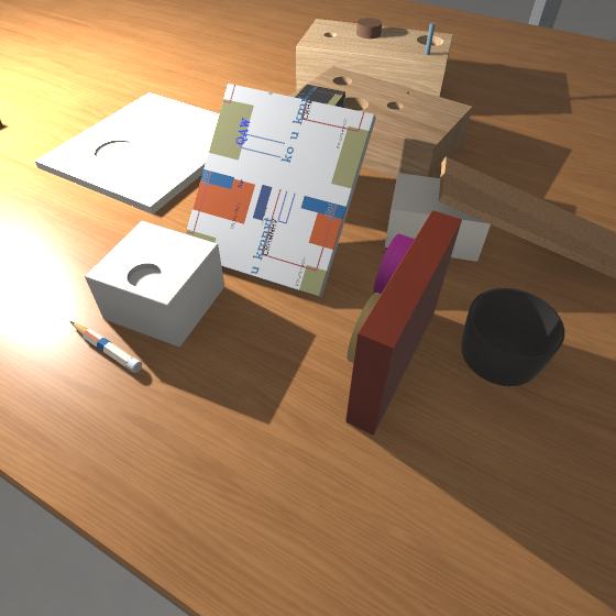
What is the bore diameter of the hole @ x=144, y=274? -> 1.1 in
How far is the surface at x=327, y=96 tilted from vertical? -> 90°
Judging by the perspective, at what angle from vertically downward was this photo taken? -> 42°
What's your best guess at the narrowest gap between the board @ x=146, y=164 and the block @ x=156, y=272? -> 3.1 in
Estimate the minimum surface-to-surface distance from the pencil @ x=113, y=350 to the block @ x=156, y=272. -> 0.7 in
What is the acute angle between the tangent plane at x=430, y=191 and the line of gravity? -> 90°
